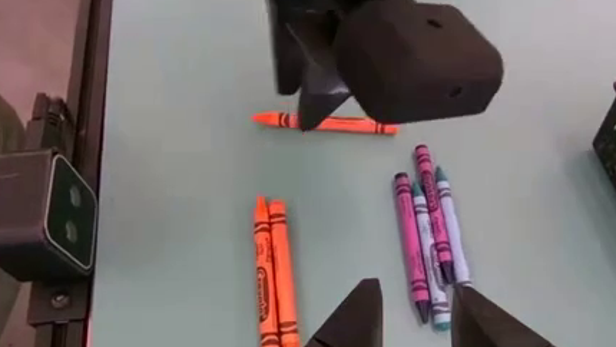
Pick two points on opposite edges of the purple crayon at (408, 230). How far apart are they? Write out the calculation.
Real size ≈ 8.9 cm
Endpoints: (399, 174), (424, 323)
Apparent size = √((424 - 399)² + (323 - 174)²) = 151 px
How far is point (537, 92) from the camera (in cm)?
34.5
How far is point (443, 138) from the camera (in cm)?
30.6
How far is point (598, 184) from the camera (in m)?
0.315
